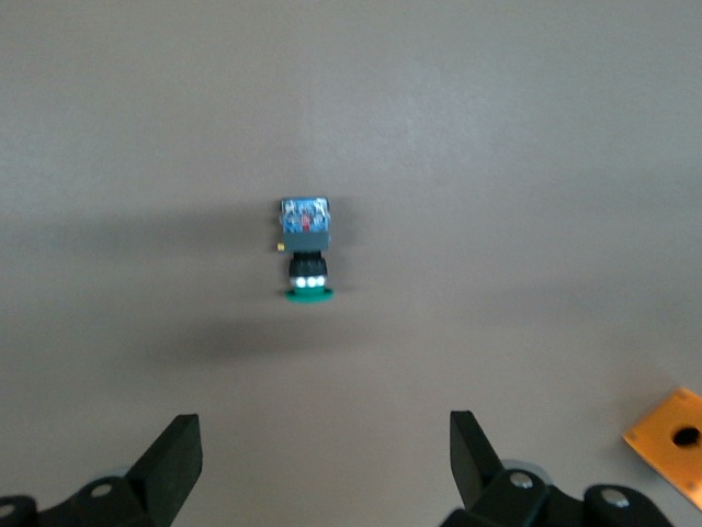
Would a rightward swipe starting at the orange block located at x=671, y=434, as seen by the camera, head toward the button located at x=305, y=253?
No.
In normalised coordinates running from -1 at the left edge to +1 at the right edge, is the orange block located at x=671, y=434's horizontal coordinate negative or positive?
Positive.
